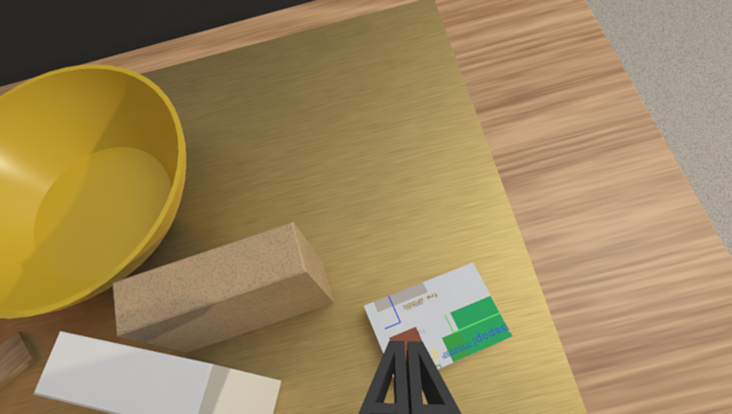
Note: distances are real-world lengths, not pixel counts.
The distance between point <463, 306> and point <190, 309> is 13.4 centimetres.
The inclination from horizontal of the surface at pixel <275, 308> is 90 deg.
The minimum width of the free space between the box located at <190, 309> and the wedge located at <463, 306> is 1.8 centimetres.
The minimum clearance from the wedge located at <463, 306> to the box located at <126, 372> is 5.5 centimetres.
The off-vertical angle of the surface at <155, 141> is 37 deg.
